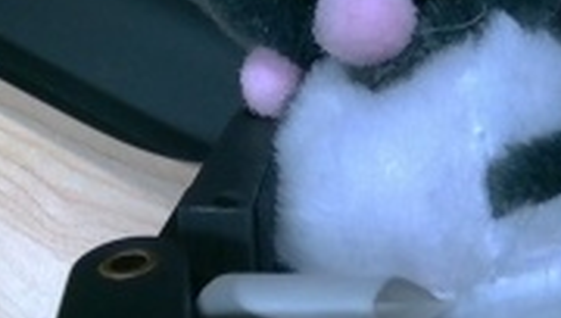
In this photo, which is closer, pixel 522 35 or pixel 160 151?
pixel 522 35

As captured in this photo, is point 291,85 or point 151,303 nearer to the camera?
point 151,303

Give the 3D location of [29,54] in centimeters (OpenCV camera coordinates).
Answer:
(-8.8, -3.8, 25.8)

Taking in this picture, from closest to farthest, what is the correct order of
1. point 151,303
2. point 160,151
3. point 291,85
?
point 151,303, point 291,85, point 160,151

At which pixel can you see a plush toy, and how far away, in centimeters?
(447,63), 7.5 centimeters

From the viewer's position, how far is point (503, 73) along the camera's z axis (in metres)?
0.07

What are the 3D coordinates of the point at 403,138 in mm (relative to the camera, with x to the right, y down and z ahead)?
(14, -2, 77)

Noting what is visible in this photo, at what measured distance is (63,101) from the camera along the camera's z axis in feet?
0.82

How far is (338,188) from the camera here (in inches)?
3.19

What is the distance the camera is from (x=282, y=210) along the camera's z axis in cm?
8.7

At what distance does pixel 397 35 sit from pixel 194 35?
178 mm

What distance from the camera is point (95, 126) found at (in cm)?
24.7

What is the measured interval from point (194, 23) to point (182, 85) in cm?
2.3

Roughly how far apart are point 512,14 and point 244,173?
0.04 m

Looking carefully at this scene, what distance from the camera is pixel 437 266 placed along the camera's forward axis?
7.3 cm

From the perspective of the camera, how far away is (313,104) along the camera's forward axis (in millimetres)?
86

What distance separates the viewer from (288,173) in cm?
8.8

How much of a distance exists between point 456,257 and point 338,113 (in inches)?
0.89
